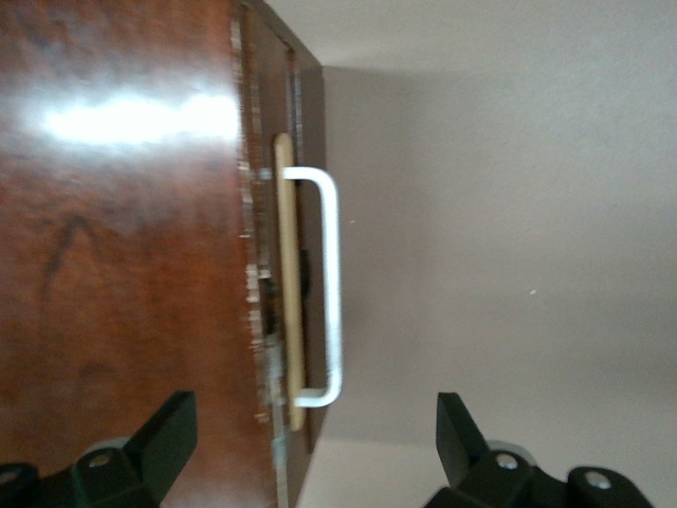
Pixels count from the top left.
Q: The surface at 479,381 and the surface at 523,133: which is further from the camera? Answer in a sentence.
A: It's the surface at 479,381.
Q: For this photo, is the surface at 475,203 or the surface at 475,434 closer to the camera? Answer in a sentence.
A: The surface at 475,434 is closer to the camera.
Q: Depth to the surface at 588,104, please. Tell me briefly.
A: Roughly 36.0 cm from the viewpoint.
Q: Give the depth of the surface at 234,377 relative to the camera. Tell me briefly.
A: Around 23.1 cm.
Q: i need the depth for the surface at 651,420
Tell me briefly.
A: Estimated at 41.7 cm.
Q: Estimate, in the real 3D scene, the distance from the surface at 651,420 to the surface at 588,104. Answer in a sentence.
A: My estimate is 32.3 cm.
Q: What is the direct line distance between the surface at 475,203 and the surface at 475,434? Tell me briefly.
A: Roughly 30.8 cm.
